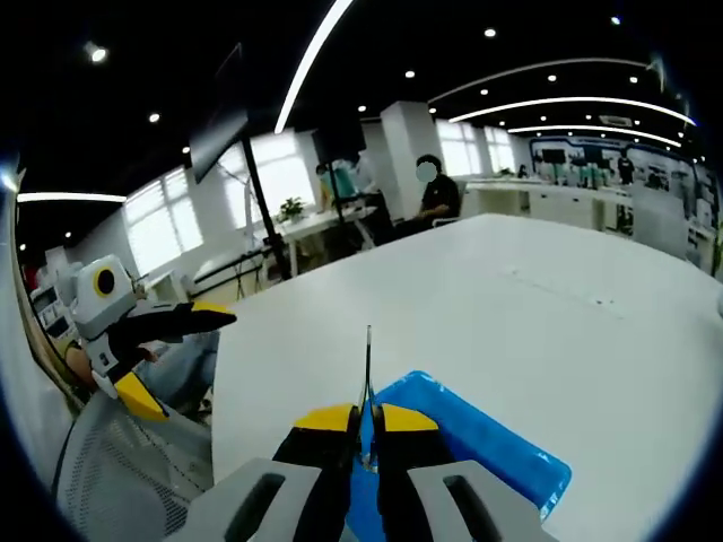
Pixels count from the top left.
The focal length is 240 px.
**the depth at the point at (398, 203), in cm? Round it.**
The depth is 414 cm.

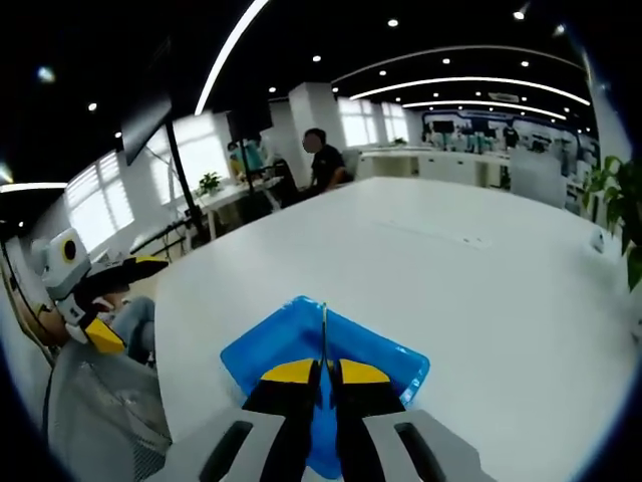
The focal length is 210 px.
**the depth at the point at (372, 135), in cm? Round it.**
The depth is 466 cm.

